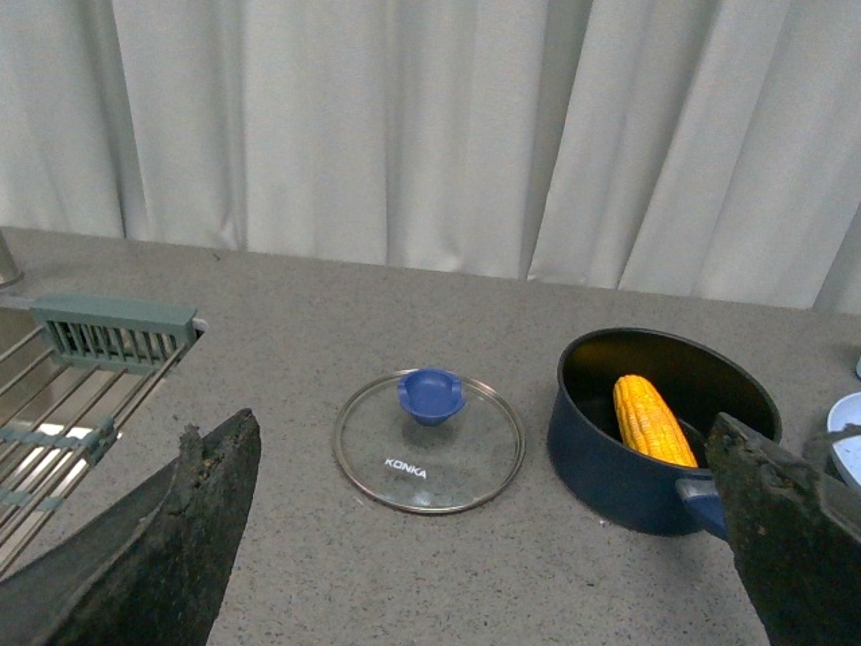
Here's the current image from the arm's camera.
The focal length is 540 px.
* **the pot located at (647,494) left or right of hand:** right
* **finger alignment to the lid located at (428,440):** left 0.4 inches, then down 10.1 inches
* **fingertip-to-corn distance:** 14.4 inches
* **fingertip plane to the lid located at (428,440):** 11.3 inches
* **gripper line to the pot, vertical (wrist cam):** down 8.8 inches
* **TCP to the pot along tool axis:** 7.6 inches
